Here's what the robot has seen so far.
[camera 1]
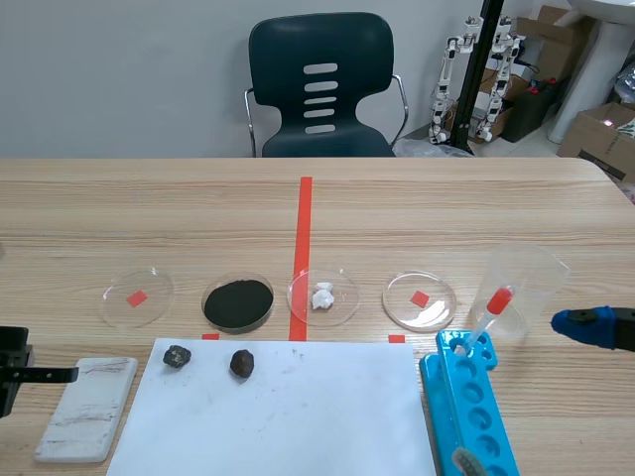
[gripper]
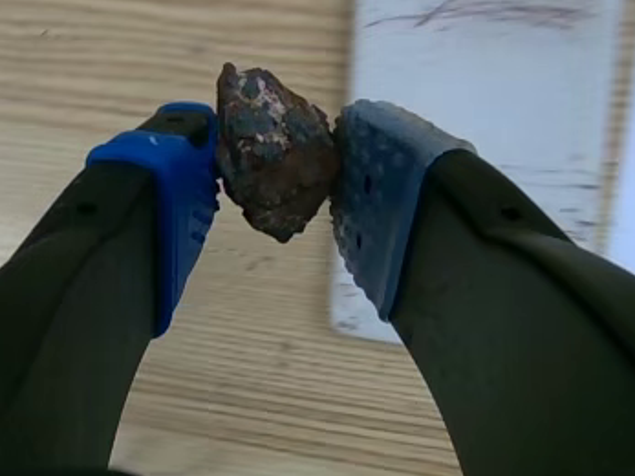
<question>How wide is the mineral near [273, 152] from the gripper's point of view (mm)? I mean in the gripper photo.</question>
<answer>roughly 22 mm</answer>
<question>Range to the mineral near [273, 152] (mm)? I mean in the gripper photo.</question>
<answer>roughly 125 mm</answer>
